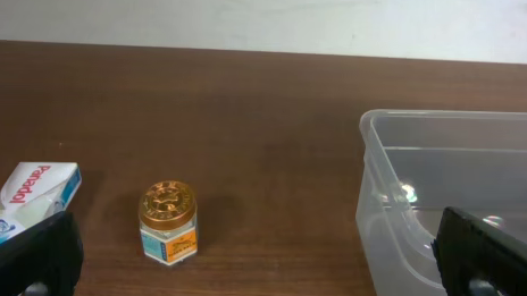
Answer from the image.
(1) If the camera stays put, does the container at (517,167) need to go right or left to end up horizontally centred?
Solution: Left
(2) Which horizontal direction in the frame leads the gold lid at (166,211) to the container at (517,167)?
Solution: Right
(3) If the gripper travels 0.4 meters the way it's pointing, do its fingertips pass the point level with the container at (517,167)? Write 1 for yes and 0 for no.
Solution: 1
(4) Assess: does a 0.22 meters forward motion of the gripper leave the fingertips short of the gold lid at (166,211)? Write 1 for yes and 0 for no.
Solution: 0
